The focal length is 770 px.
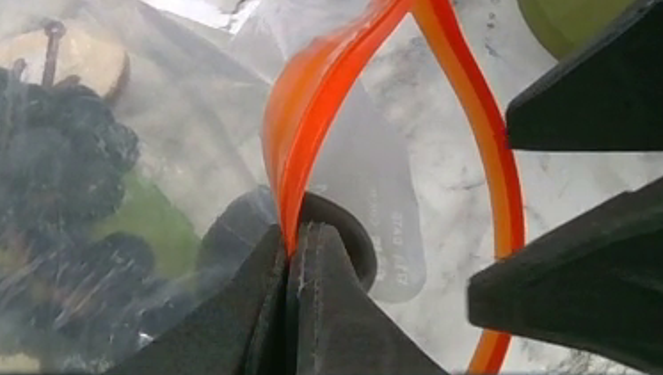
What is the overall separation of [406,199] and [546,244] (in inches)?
9.71

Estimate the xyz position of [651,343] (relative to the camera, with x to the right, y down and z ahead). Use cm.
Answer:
(6.6, 3.2, 16.0)

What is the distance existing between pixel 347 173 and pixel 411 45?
0.298 feet

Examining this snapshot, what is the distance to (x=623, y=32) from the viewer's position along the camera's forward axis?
195 millimetres

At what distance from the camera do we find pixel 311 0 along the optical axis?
420 mm

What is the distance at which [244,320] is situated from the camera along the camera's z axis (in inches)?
3.77

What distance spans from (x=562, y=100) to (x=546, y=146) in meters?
0.016

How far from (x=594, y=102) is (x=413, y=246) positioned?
0.646 feet

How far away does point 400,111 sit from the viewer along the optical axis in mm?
423

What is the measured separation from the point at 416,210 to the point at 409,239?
0.062 feet

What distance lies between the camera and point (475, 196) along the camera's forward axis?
423 millimetres

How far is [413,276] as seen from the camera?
39.0 cm

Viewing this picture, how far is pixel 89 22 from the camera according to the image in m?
0.377

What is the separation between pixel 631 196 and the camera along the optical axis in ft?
0.476

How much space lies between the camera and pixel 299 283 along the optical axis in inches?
4.42

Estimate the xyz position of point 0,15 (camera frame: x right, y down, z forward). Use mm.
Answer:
(-158, -82, 363)

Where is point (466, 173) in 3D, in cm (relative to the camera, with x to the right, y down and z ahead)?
(7.4, -0.8, 42.5)
